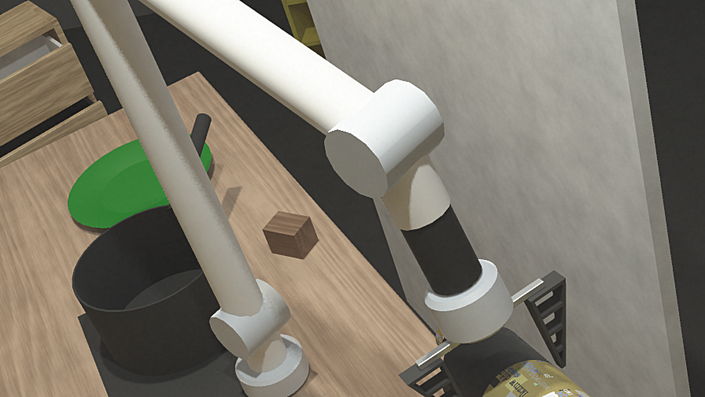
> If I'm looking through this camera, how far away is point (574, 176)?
That's 1.35 metres.
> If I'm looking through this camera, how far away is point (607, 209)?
That's 1.31 metres.
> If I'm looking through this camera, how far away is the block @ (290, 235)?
That's 1.49 metres.
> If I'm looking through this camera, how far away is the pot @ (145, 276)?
That's 1.54 metres.
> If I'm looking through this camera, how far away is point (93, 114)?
That's 2.42 metres.
